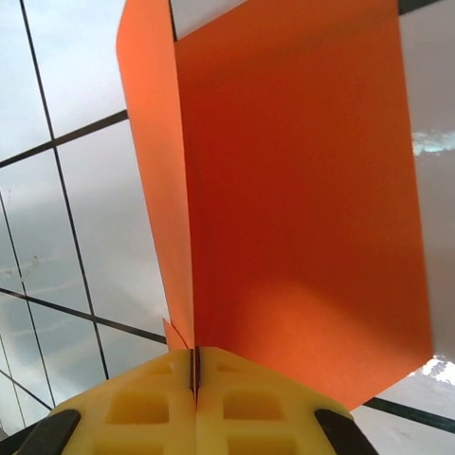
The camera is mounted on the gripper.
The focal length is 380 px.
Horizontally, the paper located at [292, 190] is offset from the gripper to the right.
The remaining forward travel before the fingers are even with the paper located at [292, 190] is 0.033 m.
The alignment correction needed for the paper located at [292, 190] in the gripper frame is 0.028 m to the right and 0.035 m up.
